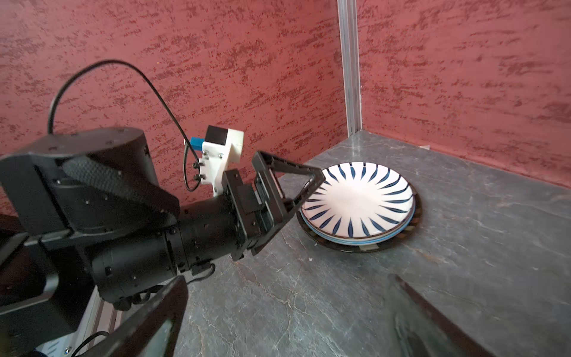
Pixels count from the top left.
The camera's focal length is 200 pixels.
how far till the fingertips are even with the blue-striped plate located at (361, 205)
(in cm) Tell me briefly.

About 24.5 centimeters.

Lateral offset direction of the blue-striped plate located at (361, 205) relative to the TCP: left or right? Tell me briefly.

Confirmed: right.

